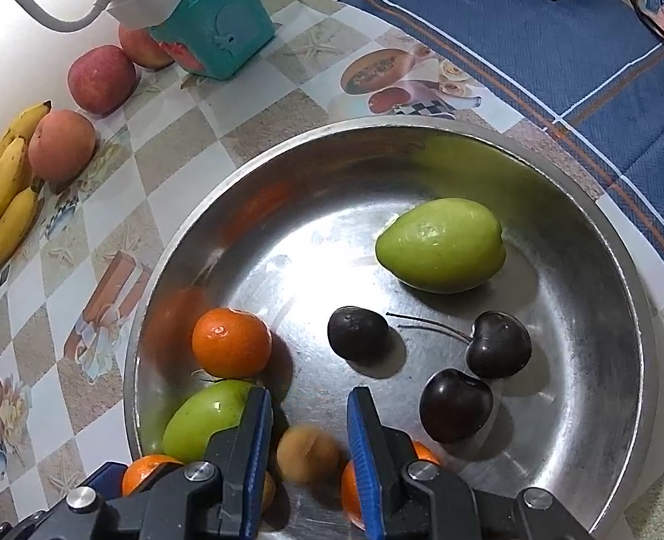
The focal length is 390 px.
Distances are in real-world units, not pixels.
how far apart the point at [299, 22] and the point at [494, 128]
201 millimetres
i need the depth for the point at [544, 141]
181 millimetres
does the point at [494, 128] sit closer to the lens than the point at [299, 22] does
yes
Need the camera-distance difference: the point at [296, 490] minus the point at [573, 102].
-26 millimetres
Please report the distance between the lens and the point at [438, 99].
210 millimetres
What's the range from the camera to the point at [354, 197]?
198 millimetres
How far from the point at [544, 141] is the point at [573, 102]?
43 millimetres
